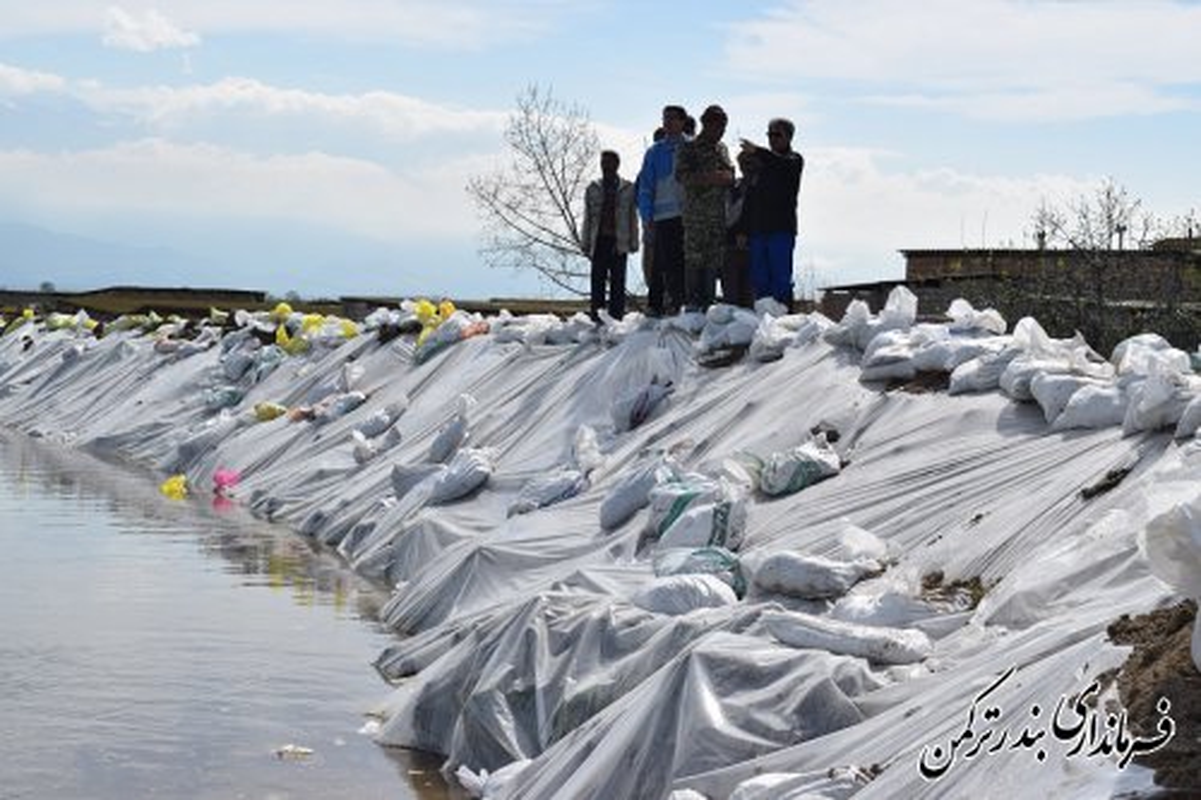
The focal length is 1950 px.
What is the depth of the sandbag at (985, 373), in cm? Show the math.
Edges: (949, 380), (1021, 352)
Physical size ~ 37.4 cm
Size in pixels = sqrt((1021 - 949)**2 + (380 - 352)**2) = 77 px
Distance from the camera = focal length * physical size / size in pixels = 1950 * 37.4 / 77 = 947.1 cm
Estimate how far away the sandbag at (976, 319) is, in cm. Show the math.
Edges: (945, 315), (1005, 320)
Physical size ~ 33.4 cm
Size in pixels = sqrt((1005 - 945)**2 + (320 - 315)**2) = 60 px
Distance from the camera = focal length * physical size / size in pixels = 1950 * 33.4 / 60 = 1085.5 cm
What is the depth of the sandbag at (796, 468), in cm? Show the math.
Edges: (758, 487), (841, 456)
Physical size ~ 41.4 cm
Size in pixels = sqrt((841 - 758)**2 + (487 - 456)**2) = 89 px
Distance from the camera = focal length * physical size / size in pixels = 1950 * 41.4 / 89 = 907.1 cm
